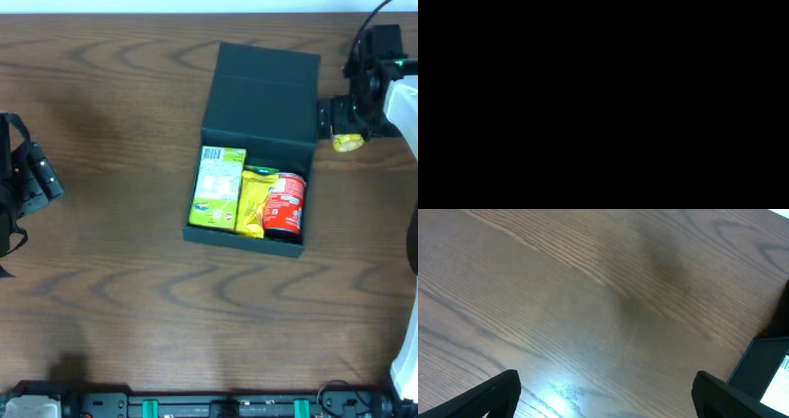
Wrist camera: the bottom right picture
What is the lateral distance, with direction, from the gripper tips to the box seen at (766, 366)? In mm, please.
Best guess: 267 mm to the right.
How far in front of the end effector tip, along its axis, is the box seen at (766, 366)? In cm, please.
Estimated 16.8 cm.
